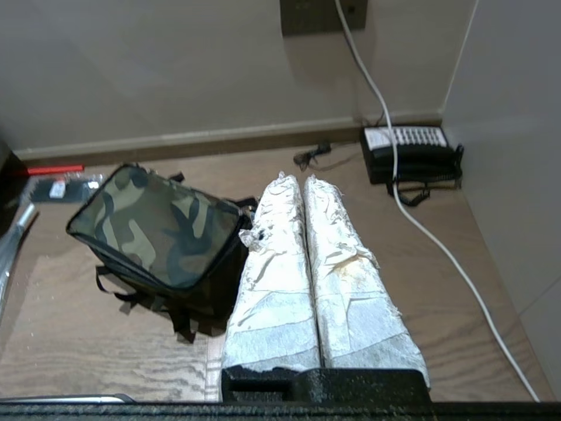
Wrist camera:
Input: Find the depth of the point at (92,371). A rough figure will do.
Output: 72 centimetres.
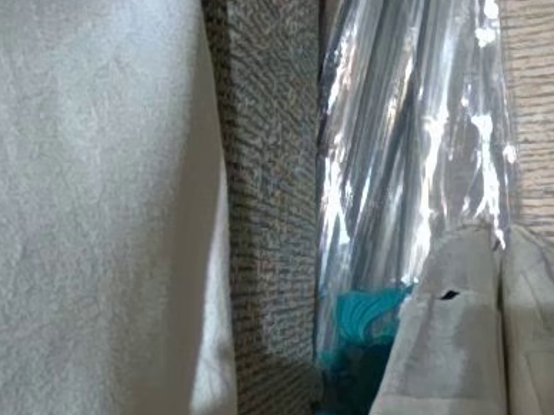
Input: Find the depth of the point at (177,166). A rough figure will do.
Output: 20 centimetres.
